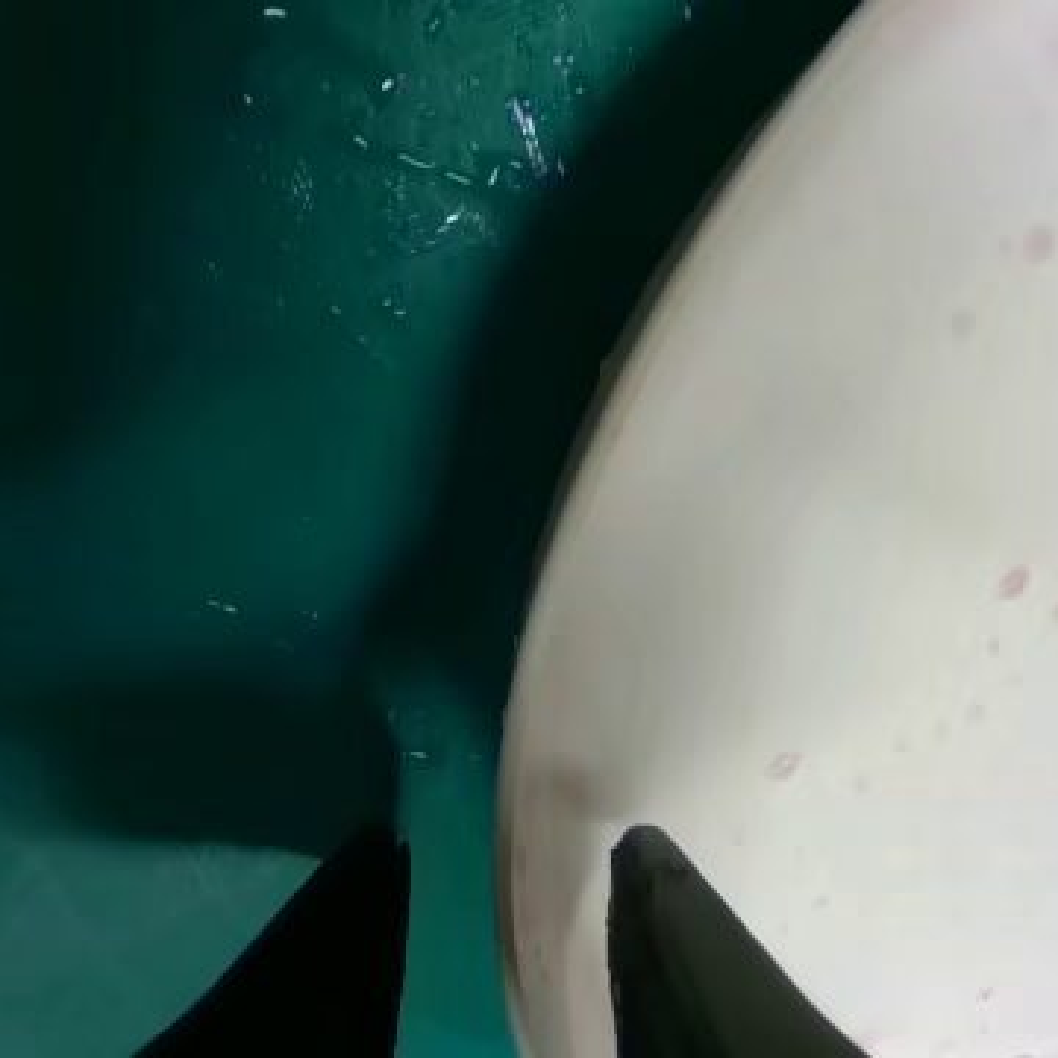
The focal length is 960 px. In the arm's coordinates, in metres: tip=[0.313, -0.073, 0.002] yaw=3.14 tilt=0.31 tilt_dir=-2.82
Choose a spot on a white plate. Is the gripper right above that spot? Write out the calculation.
White plate: at (1006, 504)
Going straight down, the gripper lands at: (488, 837)
Gap right in the picture ~ 0.059 m
Gap up in the picture ~ 0.032 m
Picture right, in the arm's axes = (cos(yaw), sin(yaw)) = (cos(3.14), sin(3.14)) = (-1.000, 0.002)
Picture up, in the arm's axes = (-sin(yaw), cos(yaw)) = (-0.002, -1.000)
Move = gap right * picture right + gap up * picture up = 0.059 * (-1.000, 0.002) + 0.032 * (-0.002, -1.000) = (-0.059, -0.032) m
Goal = tip + move = (0.313, -0.073) + (-0.059, -0.032) = (0.254, -0.105) m
Distance to move = sqrt((-0.059)**2 + (-0.032)**2) = 0.067 m
Lined up (within 0.02 m)? 0.067 >= 0.02, so no
